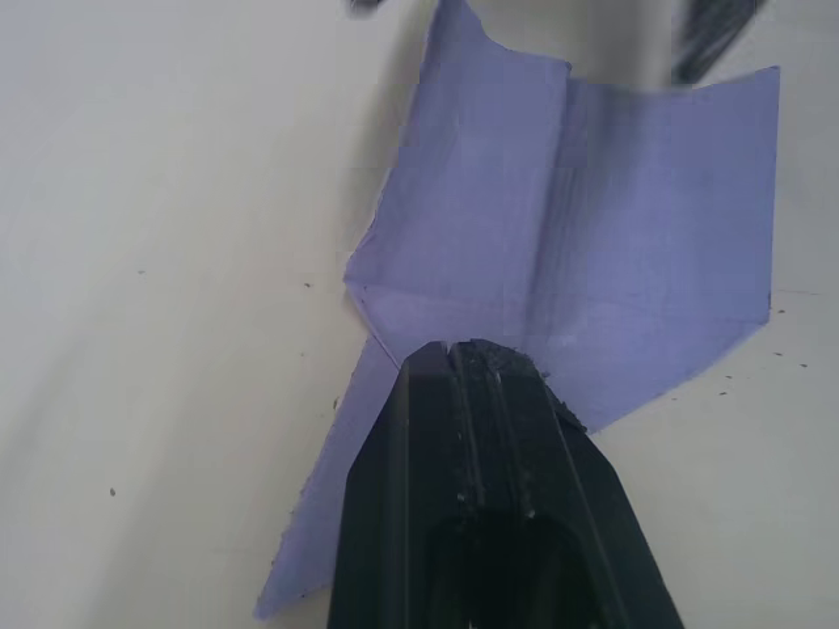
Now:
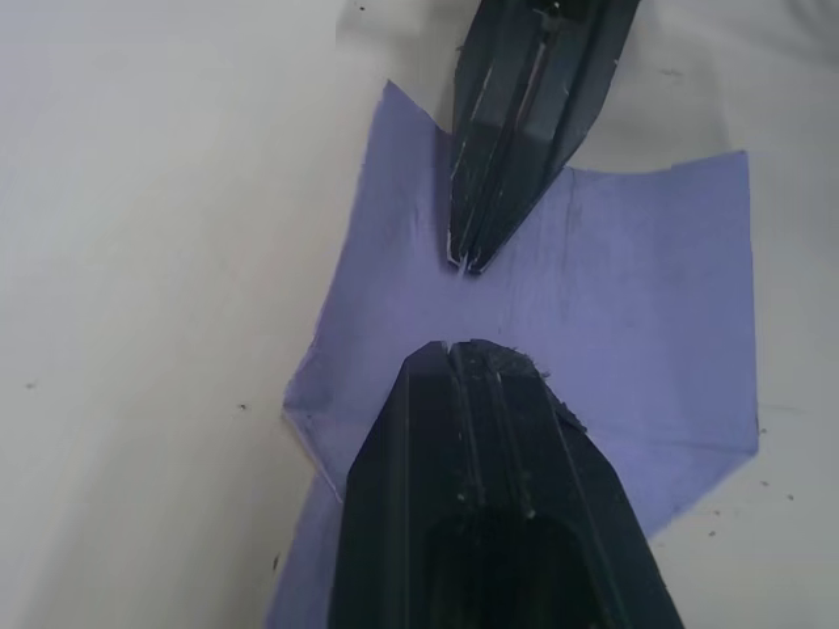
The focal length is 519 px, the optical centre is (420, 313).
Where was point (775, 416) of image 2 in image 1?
[789, 296]
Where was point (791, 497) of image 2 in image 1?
[800, 366]
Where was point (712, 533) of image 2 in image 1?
[721, 393]
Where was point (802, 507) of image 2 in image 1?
[811, 375]
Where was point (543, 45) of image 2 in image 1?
out of view
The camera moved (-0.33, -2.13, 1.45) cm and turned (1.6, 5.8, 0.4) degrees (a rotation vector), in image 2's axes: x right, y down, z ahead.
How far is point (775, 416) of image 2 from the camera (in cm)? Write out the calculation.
Match in image 1: (789, 296)
Lens distortion: small
Without the rotation = (789, 296) rotated by (-1.6, -5.8, -0.4) degrees = (715, 309)
Disparity in y = 309 - 416 = -107 px
Pixels from centre = 309 - 313 = -4 px
Depth = (focal length · move down - pixels from centre · move ahead) / disparity = (519 · (-2.13) - (-4) · 1.45) / (-107) = (-1105.47 - (-5.8)) / (-107) = -1099.67 / (-107) = 10.3 cm
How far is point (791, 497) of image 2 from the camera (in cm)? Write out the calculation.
Match in image 1: (800, 366)
Lens distortion: small
Without the rotation = (800, 366) rotated by (-1.6, -5.8, -0.4) degrees = (726, 374)
Disparity in y = 374 - 497 = -123 px
Pixels from centre = 374 - 313 = 61 px
Depth = (focal length · move down - pixels from centre · move ahead) / disparity = (519 · (-2.13) - 61 · 1.45) / (-123) = (-1105.47 - 88.45) / (-123) = -1193.92 / (-123) = 9.7 cm
